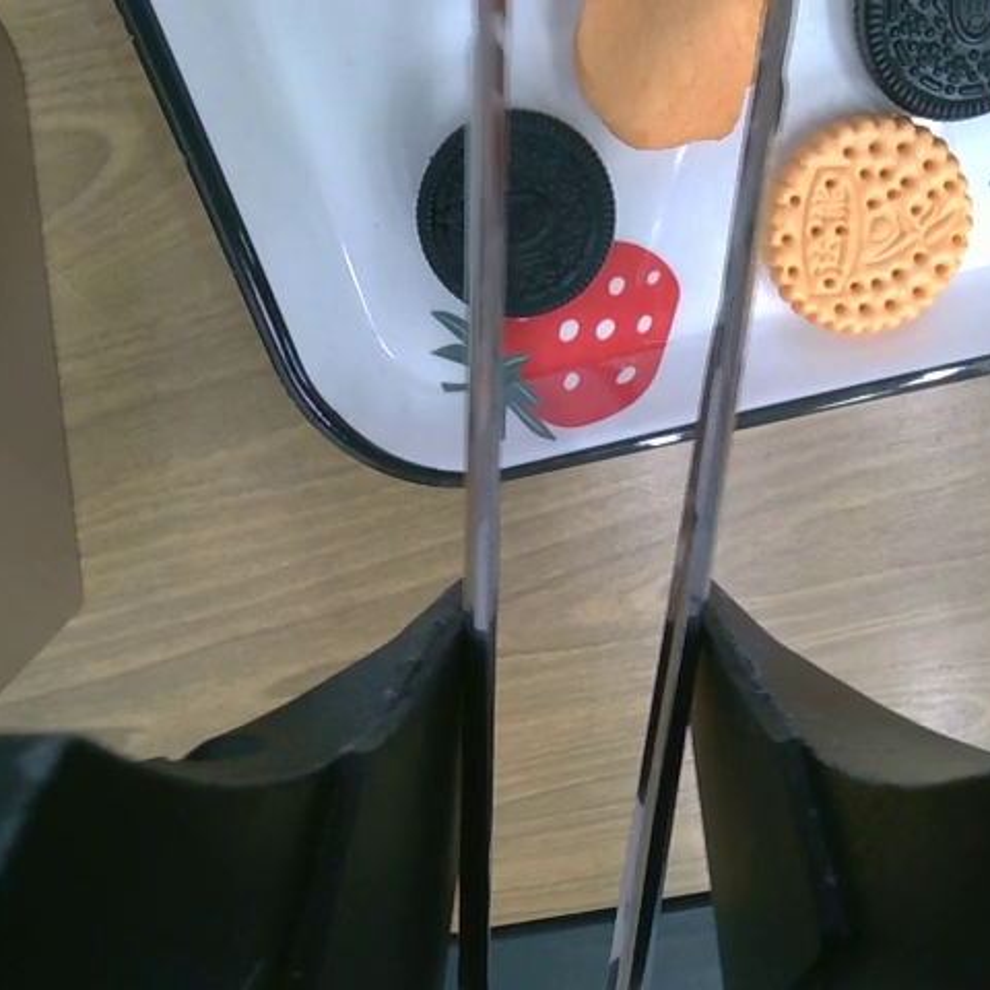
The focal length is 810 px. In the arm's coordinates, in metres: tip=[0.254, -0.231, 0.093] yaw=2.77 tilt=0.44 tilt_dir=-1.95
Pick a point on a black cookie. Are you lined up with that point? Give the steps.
Black cookie: pixel (949, 60)
Spot straight below the gripper: (584, 461)
Gap right in the image: about 0.079 m
Gap up in the image: about 0.092 m
Image right, in the arm's axes = (cos(yaw), sin(yaw)) = (cos(2.77), sin(2.77)) = (-0.932, 0.363)
Image up, in the arm's axes = (-sin(yaw), cos(yaw)) = (-0.363, -0.932)
Move = gap right * image right + gap up * image up = 0.079 * (-0.932, 0.363) + 0.092 * (-0.363, -0.932) = (-0.107, -0.057) m
Target = tip + move = (0.254, -0.231) + (-0.107, -0.057) = (0.147, -0.288) m
Length of the move = sqrt((-0.107)^2 + (-0.057)^2) = 0.121 m
Lined up (within 0.02 m)? 0.121 >= 0.02, so no
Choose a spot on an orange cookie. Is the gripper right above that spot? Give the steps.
Orange cookie: pixel (871, 201)
Spot straight below the gripper: (584, 461)
Gap right in the image: about 0.066 m
Gap up in the image: about 0.063 m
Image right, in the arm's axes = (cos(yaw), sin(yaw)) = (cos(2.77), sin(2.77)) = (-0.932, 0.363)
Image up, in the arm's axes = (-sin(yaw), cos(yaw)) = (-0.363, -0.932)
Move = gap right * image right + gap up * image up = 0.066 * (-0.932, 0.363) + 0.063 * (-0.363, -0.932) = (-0.084, -0.035) m
Target = tip + move = (0.254, -0.231) + (-0.084, -0.035) = (0.170, -0.266) m
Length of the move = sqrt((-0.084)^2 + (-0.035)^2) = 0.091 m
Lined up (within 0.02 m)? 0.091 >= 0.02, so no
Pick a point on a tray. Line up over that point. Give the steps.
Tray: pixel (312, 108)
Spot straight below the gripper: (584, 461)
Gap right in the image: about -0.061 m
Gap up in the image: about 0.083 m
Image right, in the arm's axes = (cos(yaw), sin(yaw)) = (cos(2.77), sin(2.77)) = (-0.932, 0.363)
Image up, in the arm's axes = (-sin(yaw), cos(yaw)) = (-0.363, -0.932)
Move = gap right * image right + gap up * image up = -0.061 * (-0.932, 0.363) + 0.083 * (-0.363, -0.932) = (0.027, -0.099) m
Target = tip + move = (0.254, -0.231) + (0.027, -0.099) = (0.281, -0.330) m
Length of the move = sqrt(0.027^2 + (-0.099)^2) = 0.103 m
Lined up already (within 0.02 m)? 0.103 >= 0.02, so no
